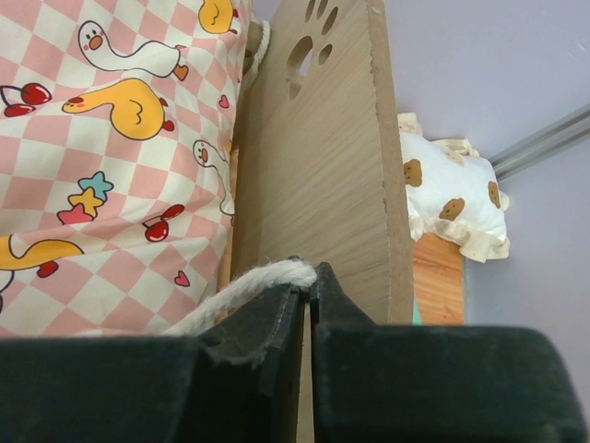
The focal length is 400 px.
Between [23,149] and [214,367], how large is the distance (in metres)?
0.194

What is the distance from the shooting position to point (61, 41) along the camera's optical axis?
0.700 ft

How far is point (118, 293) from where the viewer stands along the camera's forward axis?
0.198 meters

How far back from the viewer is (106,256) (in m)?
0.200

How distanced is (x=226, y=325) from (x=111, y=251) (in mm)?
137

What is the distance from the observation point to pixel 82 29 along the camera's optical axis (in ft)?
0.727

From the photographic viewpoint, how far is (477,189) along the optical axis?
514 millimetres

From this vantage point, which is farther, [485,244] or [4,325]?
[485,244]

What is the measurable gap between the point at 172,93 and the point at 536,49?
42.4 centimetres

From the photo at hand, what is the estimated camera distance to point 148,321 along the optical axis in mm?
204

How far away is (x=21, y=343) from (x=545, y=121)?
0.638 metres

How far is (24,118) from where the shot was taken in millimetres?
194

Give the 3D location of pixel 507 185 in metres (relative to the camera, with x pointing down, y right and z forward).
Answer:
(-0.056, 0.334, 0.595)

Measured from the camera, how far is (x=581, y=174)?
0.491 meters

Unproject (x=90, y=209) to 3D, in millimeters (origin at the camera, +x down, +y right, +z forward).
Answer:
(-6, -101, 203)

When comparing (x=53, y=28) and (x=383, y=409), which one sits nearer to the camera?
(x=383, y=409)

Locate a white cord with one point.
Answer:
(242, 291)

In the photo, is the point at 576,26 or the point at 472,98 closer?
the point at 576,26
